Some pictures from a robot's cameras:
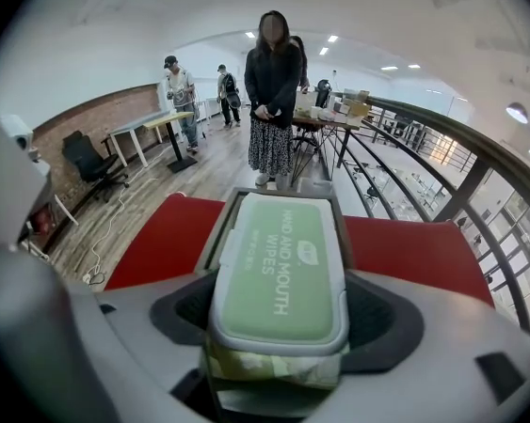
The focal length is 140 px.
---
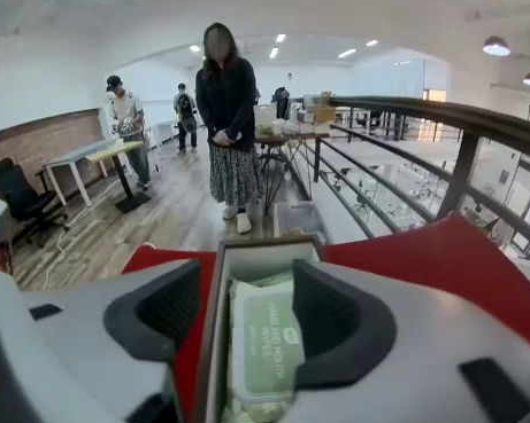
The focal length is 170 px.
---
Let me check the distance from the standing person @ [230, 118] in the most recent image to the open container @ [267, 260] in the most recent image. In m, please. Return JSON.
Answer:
{"answer_m": 1.119}
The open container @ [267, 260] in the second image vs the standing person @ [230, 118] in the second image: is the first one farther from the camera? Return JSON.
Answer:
{"answer": false}
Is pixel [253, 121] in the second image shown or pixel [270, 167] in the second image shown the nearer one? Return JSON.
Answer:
{"answer": "pixel [253, 121] in the second image shown"}
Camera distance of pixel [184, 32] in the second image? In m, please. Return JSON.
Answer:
{"answer_m": 1.696}
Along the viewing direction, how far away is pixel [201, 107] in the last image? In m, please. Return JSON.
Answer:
{"answer_m": 1.014}
